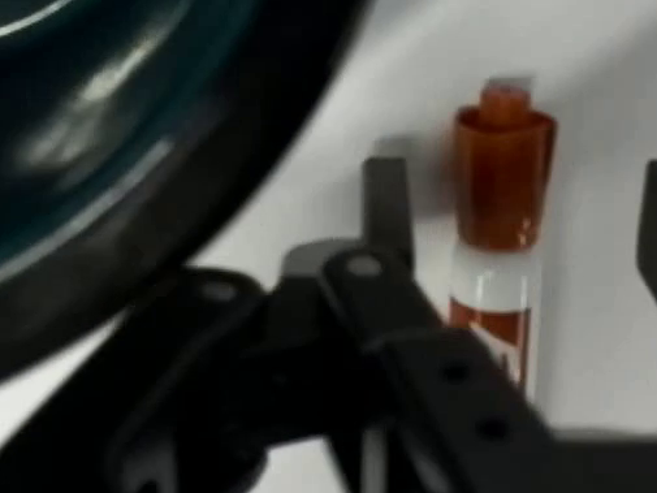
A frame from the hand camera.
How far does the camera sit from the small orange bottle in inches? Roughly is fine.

7 in from the camera.

